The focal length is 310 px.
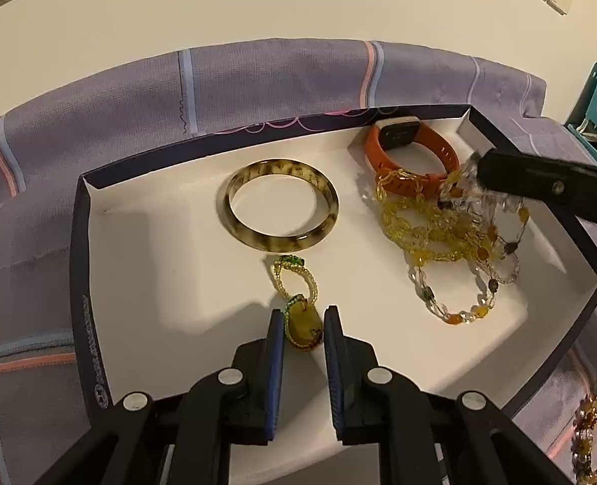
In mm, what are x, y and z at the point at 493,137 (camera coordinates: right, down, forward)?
(165, -89, 213)

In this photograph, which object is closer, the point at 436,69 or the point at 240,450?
the point at 240,450

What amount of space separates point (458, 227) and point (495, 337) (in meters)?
0.069

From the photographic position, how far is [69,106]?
167 millimetres

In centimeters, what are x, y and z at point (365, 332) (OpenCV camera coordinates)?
(3.0, 4.1, 13.4)

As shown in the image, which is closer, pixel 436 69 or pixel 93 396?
pixel 93 396

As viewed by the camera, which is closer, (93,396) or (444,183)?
(93,396)

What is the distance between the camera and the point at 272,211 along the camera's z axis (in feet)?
0.544

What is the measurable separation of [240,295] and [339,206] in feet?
0.249

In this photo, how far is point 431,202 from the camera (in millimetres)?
175

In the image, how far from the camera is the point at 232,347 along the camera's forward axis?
12.4 centimetres

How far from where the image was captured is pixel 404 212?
17.3 centimetres

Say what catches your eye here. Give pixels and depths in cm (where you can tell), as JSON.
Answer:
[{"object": "box", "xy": [82, 277], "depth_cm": 10.9}, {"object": "yellow bead strand", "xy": [427, 231]}]

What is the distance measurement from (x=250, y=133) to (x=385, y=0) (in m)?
0.206

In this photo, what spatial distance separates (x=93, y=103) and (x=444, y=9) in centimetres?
35.2

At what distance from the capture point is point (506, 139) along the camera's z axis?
0.663 ft

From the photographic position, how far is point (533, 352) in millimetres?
131

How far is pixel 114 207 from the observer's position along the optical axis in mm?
153
